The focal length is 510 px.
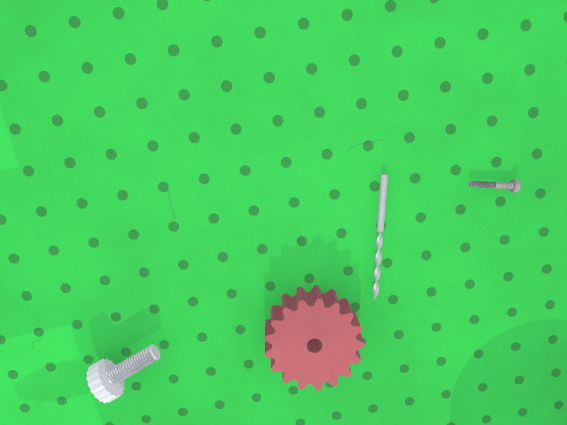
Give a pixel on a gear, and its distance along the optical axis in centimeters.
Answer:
(306, 325), 22.6 centimeters

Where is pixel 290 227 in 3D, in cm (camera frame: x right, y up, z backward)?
(0.3, -0.7, -23.4)

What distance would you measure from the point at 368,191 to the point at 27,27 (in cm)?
16.2

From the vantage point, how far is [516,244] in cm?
23.8

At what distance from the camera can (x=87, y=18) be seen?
0.695ft

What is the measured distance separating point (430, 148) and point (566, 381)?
141mm

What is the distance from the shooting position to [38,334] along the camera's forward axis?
24.3 centimetres

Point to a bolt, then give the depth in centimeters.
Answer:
[113,374], 23.4 centimeters

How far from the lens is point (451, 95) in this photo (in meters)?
0.222

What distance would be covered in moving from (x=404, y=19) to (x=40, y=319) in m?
0.214

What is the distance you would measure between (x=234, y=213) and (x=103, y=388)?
98 mm

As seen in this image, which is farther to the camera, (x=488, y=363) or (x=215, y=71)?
(x=488, y=363)

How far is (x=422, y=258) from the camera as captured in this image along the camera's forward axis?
0.238 metres

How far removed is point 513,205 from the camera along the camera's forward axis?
0.234 metres

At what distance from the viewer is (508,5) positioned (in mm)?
214

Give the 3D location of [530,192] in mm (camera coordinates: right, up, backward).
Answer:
(114, 9, -232)

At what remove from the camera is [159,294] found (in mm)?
240
